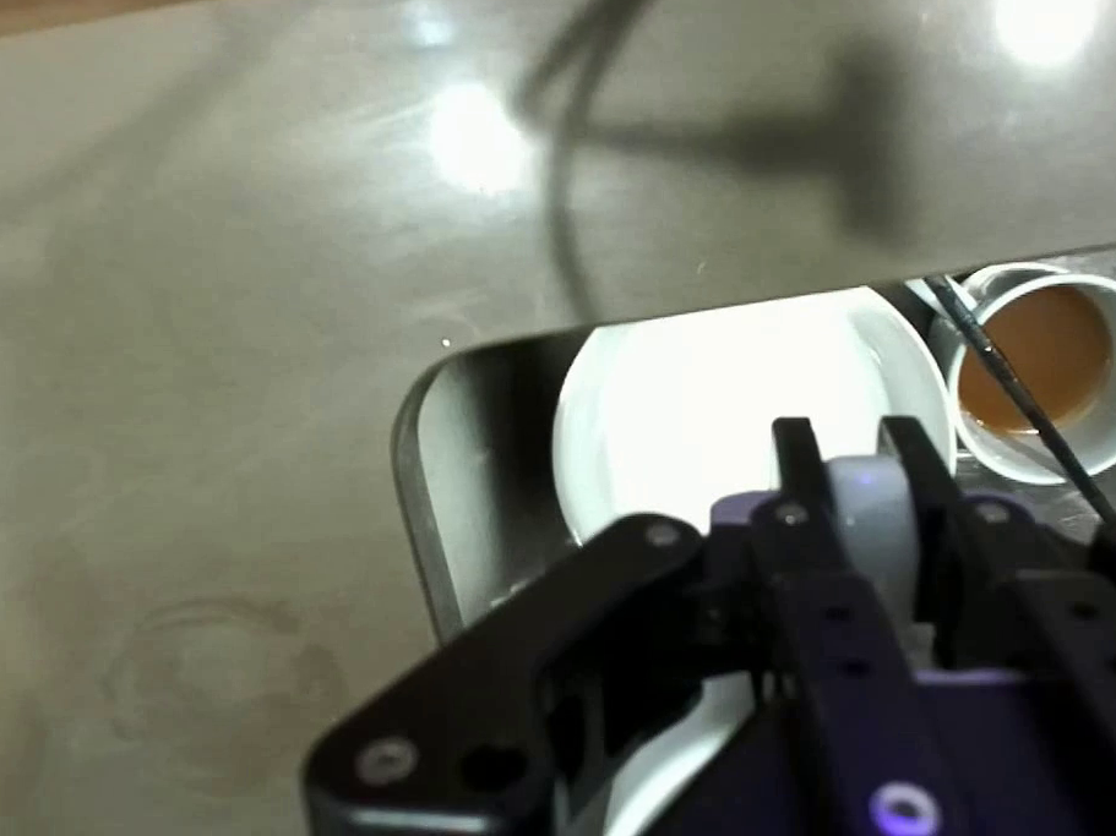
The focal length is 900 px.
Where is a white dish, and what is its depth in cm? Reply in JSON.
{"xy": [730, 408], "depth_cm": 36.2}
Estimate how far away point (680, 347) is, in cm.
35.6
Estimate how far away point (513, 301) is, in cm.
23.2
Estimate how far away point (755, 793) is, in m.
0.08
